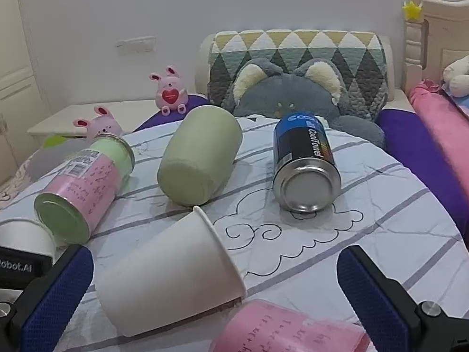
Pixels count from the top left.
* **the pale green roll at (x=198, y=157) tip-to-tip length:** 0.118 meters
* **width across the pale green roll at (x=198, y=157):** 0.072 meters
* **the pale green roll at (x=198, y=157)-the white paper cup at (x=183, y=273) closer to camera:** the white paper cup
